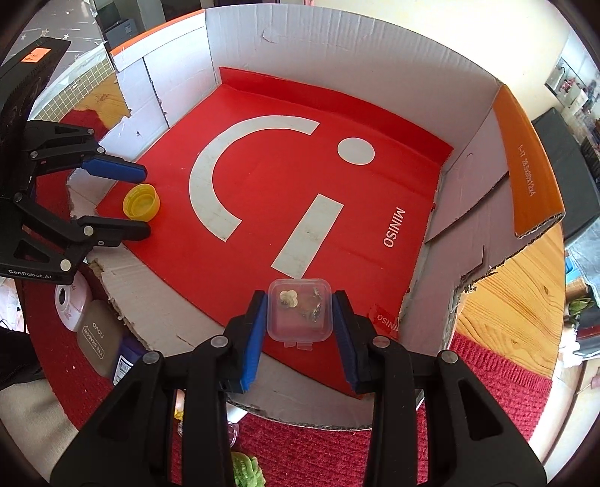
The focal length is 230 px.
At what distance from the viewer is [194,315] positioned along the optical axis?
11.8cm

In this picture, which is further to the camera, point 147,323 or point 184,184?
point 184,184

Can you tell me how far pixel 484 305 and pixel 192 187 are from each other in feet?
0.839

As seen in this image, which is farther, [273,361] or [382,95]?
[382,95]

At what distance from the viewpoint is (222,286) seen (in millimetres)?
134

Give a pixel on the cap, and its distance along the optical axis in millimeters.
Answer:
(140, 202), 150 millimeters

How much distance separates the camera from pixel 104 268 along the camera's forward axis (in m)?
0.103

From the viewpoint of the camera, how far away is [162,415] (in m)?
0.045

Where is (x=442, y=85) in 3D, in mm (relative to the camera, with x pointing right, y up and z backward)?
(107, 114, -118)

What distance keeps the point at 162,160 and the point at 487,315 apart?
12.33 inches

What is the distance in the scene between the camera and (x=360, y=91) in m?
0.164

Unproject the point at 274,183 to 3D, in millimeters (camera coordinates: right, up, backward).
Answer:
(-18, 41, -168)

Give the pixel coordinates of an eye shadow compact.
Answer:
(99,337)

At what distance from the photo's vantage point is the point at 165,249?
14.1cm

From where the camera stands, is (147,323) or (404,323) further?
(404,323)

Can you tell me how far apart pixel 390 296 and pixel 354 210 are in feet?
0.212

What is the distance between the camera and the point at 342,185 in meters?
0.168

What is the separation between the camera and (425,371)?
62 millimetres

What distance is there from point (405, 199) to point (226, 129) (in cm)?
16.9

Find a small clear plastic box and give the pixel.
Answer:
(300, 314)
